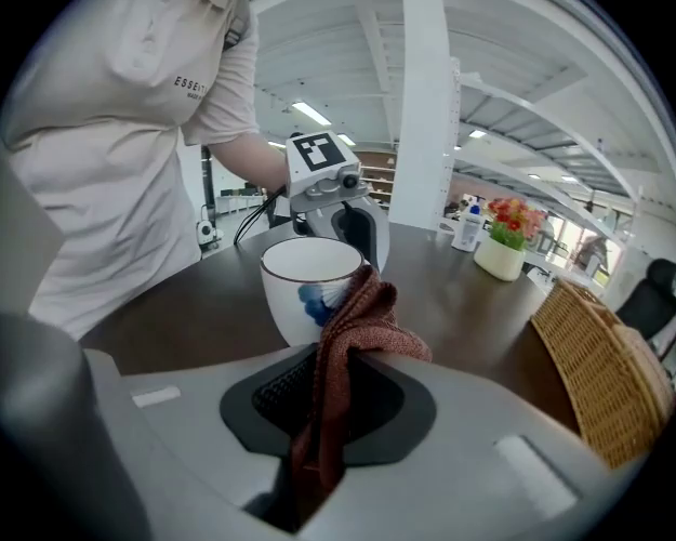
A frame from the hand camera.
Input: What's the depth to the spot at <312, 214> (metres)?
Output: Around 0.180 m.
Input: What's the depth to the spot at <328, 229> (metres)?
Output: Around 0.175 m.
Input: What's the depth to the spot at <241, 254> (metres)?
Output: Around 0.319 m.
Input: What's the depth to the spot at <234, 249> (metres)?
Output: Around 0.340 m.
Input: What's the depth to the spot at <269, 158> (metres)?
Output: Around 0.240 m.
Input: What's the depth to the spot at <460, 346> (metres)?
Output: Around 0.158 m.
